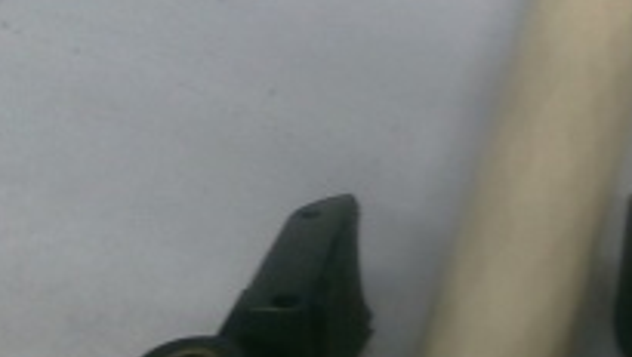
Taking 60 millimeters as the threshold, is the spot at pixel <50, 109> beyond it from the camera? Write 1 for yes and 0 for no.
1
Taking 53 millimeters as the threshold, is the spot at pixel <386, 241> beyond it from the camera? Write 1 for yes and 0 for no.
1
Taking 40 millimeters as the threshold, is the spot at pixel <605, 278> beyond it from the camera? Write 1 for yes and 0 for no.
1
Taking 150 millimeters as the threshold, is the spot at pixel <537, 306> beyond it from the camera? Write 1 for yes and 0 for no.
0
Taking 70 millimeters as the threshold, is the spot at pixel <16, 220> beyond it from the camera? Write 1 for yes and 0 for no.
1
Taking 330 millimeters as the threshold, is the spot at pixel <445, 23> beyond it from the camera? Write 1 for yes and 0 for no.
0
